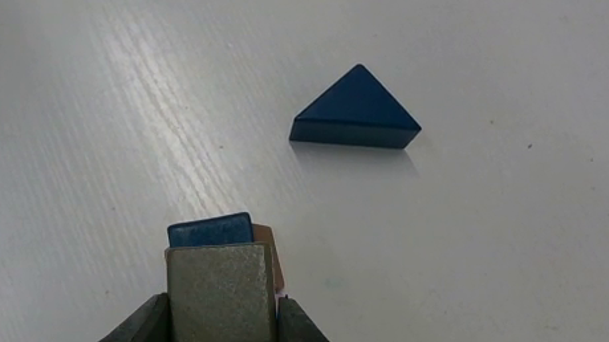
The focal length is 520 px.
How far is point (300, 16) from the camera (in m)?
0.265
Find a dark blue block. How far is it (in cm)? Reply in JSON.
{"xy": [357, 113], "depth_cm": 22.9}
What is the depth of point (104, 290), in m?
0.249
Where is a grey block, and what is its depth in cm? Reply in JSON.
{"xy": [219, 285], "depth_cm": 13.9}
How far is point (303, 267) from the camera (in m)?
0.250
